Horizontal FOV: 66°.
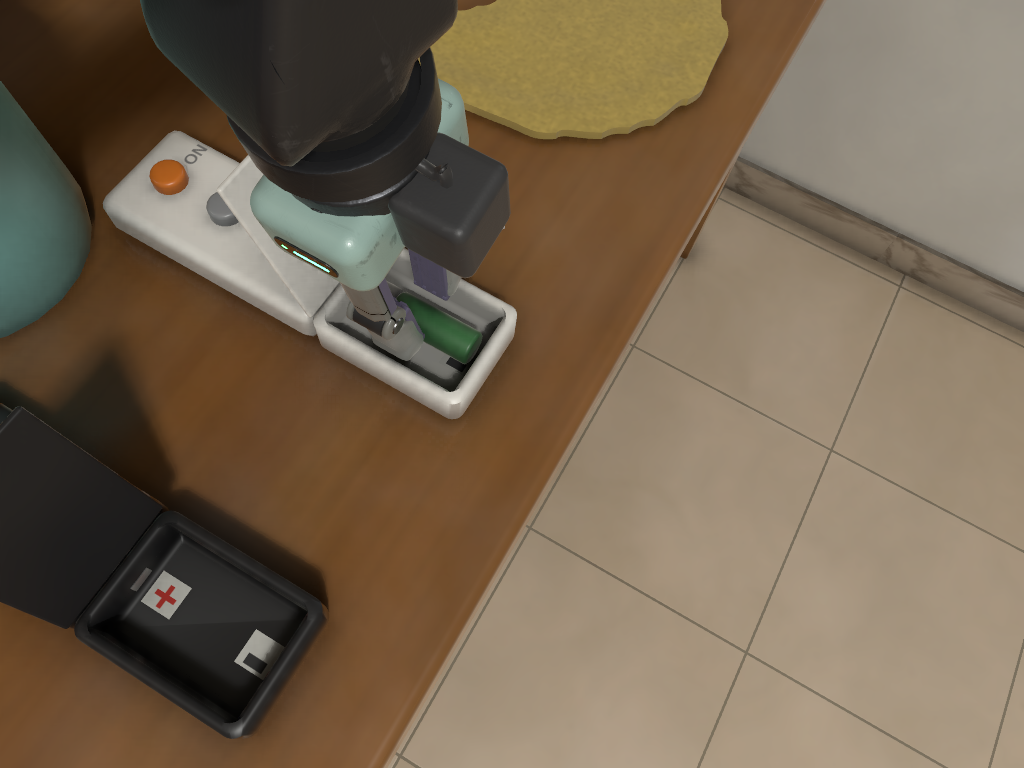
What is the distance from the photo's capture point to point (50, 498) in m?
0.229

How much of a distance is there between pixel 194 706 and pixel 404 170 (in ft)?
0.586

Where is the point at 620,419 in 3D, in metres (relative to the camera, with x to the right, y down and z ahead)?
(0.161, 0.053, 1.179)

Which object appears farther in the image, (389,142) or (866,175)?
(866,175)

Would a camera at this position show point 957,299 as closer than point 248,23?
No

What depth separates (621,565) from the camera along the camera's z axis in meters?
1.093

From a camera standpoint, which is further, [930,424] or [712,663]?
[930,424]

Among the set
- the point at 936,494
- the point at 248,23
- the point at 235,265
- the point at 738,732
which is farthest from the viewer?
the point at 936,494

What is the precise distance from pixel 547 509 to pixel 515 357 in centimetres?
81.9

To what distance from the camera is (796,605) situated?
3.565 feet

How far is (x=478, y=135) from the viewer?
365 mm

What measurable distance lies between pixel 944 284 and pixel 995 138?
29.4 centimetres

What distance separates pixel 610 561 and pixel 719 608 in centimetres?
15.8

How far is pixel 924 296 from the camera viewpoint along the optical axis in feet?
4.270

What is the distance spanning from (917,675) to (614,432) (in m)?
0.514

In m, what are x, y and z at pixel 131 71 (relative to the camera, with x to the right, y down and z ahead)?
(-0.175, -0.144, 0.367)

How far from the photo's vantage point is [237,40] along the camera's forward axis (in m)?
0.128

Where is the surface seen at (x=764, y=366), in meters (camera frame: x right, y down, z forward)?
(0.390, -0.027, 1.230)

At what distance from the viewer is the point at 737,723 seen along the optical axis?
102.1cm

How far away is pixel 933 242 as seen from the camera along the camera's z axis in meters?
1.244

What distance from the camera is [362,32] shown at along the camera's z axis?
13.6 cm

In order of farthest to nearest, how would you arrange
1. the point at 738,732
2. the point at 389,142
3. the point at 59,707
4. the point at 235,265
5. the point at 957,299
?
the point at 957,299 → the point at 738,732 → the point at 235,265 → the point at 59,707 → the point at 389,142

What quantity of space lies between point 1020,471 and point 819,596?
0.385m
